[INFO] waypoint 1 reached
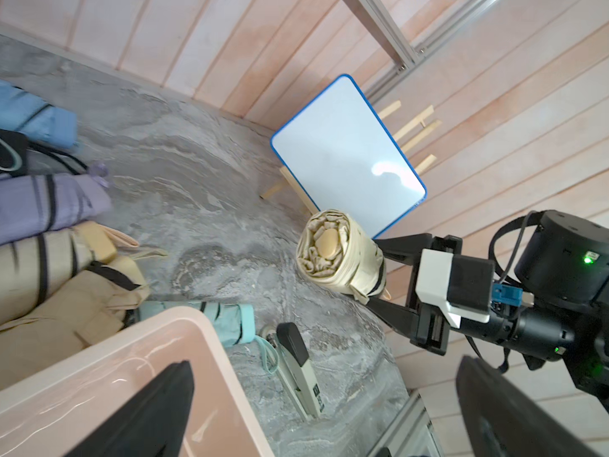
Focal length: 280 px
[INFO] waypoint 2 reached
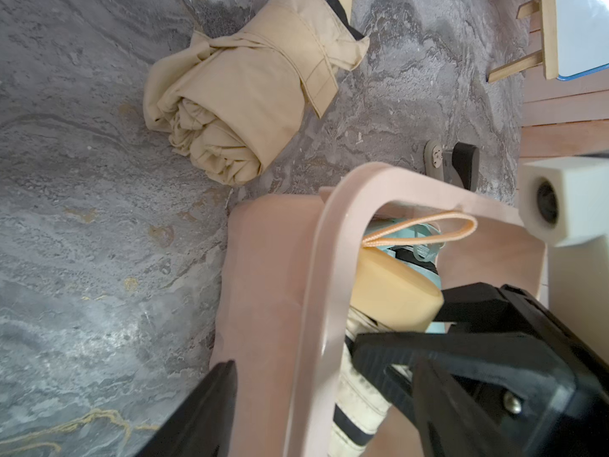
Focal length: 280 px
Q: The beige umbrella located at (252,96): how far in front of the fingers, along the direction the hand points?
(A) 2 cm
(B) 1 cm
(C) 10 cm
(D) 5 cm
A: (C)
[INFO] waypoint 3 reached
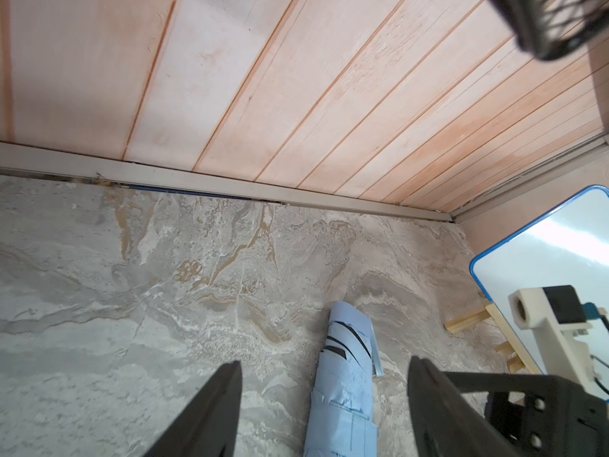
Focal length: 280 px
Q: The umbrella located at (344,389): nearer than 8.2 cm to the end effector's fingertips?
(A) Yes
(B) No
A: (B)
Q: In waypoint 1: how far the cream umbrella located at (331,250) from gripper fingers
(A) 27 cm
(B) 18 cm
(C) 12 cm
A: (C)
